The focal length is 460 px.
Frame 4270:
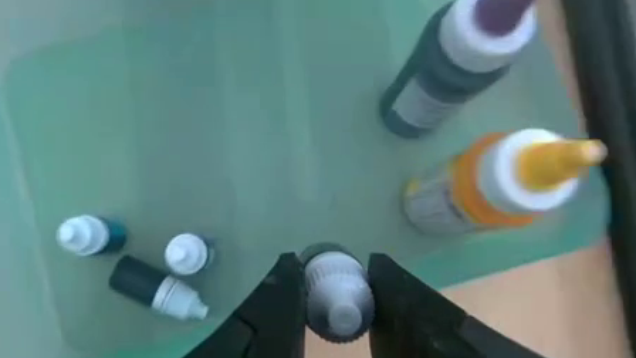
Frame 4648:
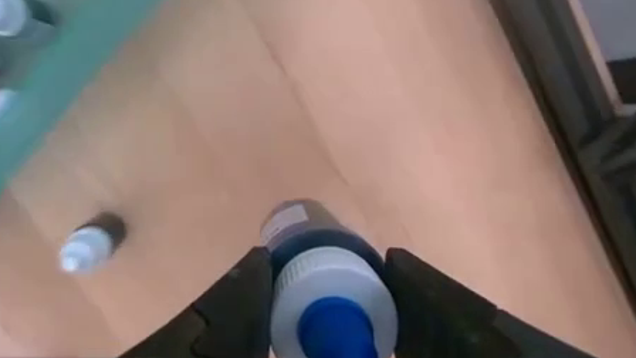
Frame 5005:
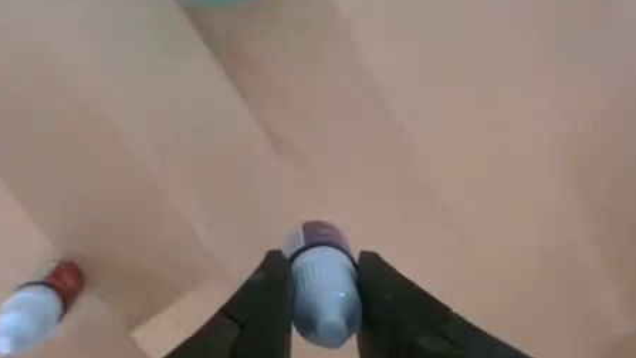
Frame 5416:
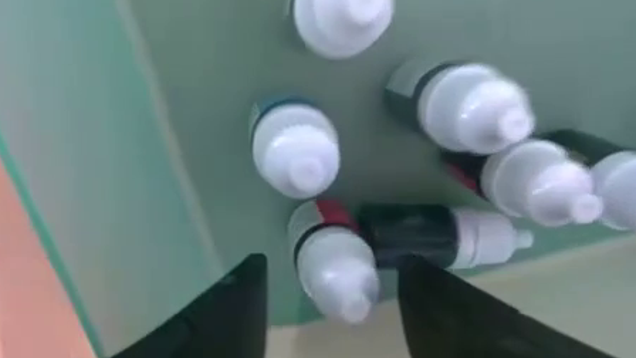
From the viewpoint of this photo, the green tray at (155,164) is 0.125 metres away.
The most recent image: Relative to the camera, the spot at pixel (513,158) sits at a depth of 0.108 metres.
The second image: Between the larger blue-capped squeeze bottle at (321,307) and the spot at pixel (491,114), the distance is 0.178 metres.
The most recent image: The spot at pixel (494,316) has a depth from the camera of 0.074 metres.
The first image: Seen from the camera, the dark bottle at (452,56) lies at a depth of 0.164 metres.
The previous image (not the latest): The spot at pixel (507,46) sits 0.188 metres from the camera.
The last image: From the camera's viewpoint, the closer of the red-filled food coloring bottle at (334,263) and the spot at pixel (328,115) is the red-filled food coloring bottle at (334,263).
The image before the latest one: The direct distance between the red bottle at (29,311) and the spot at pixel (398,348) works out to 0.123 metres.
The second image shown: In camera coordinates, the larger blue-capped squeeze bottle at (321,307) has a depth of 0.089 metres.
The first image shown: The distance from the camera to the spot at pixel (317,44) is 0.256 metres.
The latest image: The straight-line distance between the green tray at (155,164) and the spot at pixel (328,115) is 0.050 metres.
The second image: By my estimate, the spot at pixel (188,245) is 0.226 metres from the camera.
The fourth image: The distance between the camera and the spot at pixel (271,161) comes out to 0.099 metres.
